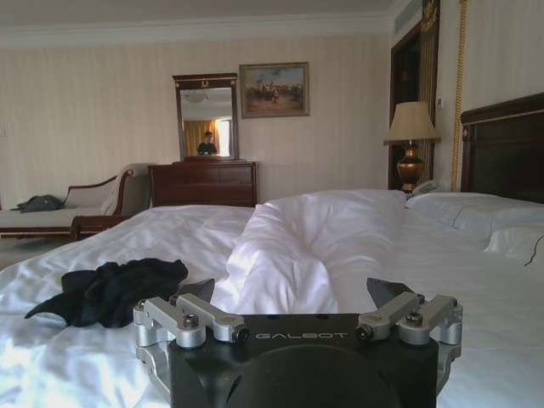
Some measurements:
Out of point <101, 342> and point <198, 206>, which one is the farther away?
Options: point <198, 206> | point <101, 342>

point <198, 206>

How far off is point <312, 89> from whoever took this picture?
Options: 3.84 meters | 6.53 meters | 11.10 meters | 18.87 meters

3.84 meters

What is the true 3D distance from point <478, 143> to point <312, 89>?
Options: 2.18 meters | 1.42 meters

2.18 meters

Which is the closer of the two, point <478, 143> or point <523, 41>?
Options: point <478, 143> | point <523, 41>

point <523, 41>

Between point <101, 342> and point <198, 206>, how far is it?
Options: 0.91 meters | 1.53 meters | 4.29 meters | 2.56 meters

1.53 meters

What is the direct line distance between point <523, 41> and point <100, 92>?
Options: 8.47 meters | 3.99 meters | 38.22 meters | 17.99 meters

3.99 meters

